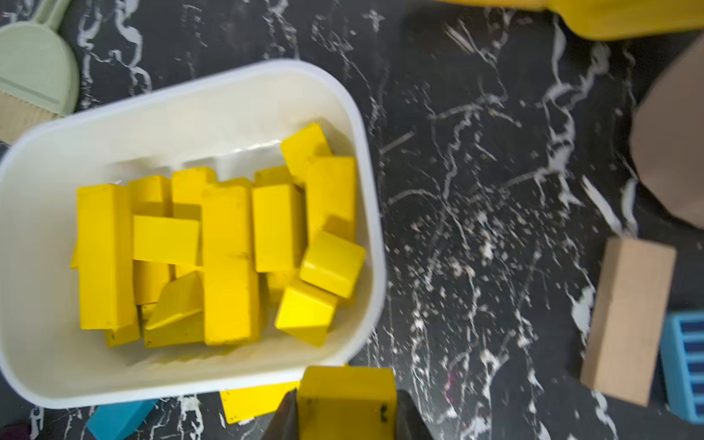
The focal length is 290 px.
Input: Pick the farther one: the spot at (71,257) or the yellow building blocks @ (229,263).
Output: spot at (71,257)
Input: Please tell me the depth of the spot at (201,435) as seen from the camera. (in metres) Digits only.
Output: 0.214
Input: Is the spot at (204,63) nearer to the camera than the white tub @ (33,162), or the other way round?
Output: white tub @ (33,162)
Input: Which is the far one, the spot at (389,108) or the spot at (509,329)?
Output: spot at (389,108)
